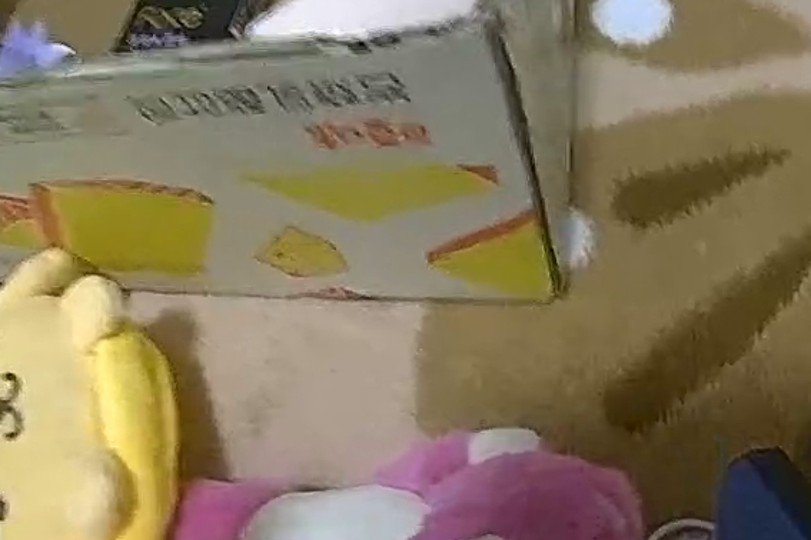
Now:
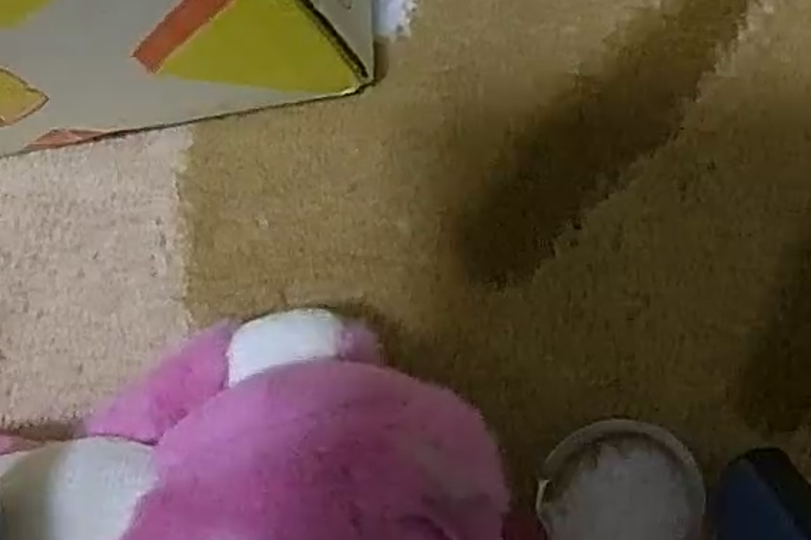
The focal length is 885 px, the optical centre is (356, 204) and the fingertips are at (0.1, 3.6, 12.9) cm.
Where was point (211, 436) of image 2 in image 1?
[476, 484]
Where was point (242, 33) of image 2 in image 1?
[499, 254]
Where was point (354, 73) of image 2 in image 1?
[552, 289]
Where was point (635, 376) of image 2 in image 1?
[707, 495]
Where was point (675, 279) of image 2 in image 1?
[738, 438]
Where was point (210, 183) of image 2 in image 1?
[440, 342]
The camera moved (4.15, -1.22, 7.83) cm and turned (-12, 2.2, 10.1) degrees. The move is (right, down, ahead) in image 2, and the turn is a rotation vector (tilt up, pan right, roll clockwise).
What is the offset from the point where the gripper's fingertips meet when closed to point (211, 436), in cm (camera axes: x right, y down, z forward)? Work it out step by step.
In image 1: (476, 484)
Lens distortion: small
With the camera's turn undone = (476, 484) rotated by (12, -2.2, -10.1) degrees = (467, 269)
Parallax in x = 467 - 211 = 256 px
Pixels from centre = 467 - 356 = 111 px
Depth = (focal length * move right - pixels from centre * move ahead) / parallax = (885 * 4.15 - 111 * 7.83) / 256 = (3672.75 - 869.13) / 256 = 2803.62 / 256 = 11.0 cm
Right of the camera = (x - centre x) * depth / focal length = (211 - 356) * 11.0 / 885 = -1.8 cm
Down from the camera = (y - centre y) * depth / focal length = (436 - 204) * 11.0 / 885 = 2.9 cm
From the fingertips = (right, down, depth) - fingertips = (-1.8, 2.9, 11.0) - (0.1, 3.6, 12.9) = (-1.9, -0.7, -1.9) cm
If I closed now, would that point be between the fingertips? maybe
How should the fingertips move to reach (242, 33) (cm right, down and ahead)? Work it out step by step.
In image 1: (499, 254)
Lens distortion: small
With the camera's turn undone = (499, 254) rotated by (12, -2.2, -10.1) degrees = (456, 45)
Parallax in x = 456 - 242 = 214 px
Pixels from centre = 456 - 356 = 100 px
Depth = (focal length * move right - pixels from centre * move ahead) / parallax = (885 * 4.15 - 100 * 7.83) / 214 = (3672.75 - 783) / 214 = 2889.75 / 214 = 13.5 cm
Right of the camera = (x - centre x) * depth / focal length = (242 - 356) * 13.5 / 885 = -1.7 cm
Down from the camera = (y - centre y) * depth / focal length = (33 - 204) * 13.5 / 885 = -2.6 cm
From the fingertips = (right, down, depth) - fingertips = (-1.7, -2.6, 13.5) - (0.1, 3.6, 12.9) = (-1.8, -6.2, 0.6) cm
If I closed now, would that point be between the fingertips? no
